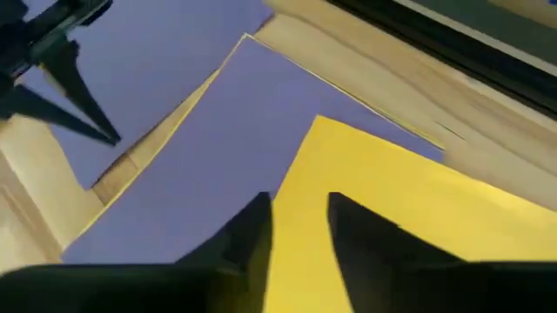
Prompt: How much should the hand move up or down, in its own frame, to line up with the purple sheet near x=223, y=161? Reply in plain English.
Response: It's 2.0in down in the gripper's frame.

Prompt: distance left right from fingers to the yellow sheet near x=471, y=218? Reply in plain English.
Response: Looks like 6.0in to the right.

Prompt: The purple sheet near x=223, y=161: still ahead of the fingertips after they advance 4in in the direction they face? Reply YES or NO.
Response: YES

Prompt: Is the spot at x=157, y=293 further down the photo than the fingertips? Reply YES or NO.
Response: YES.

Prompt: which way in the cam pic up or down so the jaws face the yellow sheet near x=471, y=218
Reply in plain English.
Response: I'd say down.

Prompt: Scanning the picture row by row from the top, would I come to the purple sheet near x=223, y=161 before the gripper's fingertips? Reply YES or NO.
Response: YES.

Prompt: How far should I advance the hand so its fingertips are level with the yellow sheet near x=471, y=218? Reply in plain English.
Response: Approximately 4.3in.

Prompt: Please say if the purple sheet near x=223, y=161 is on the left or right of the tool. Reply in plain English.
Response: Easy: left.

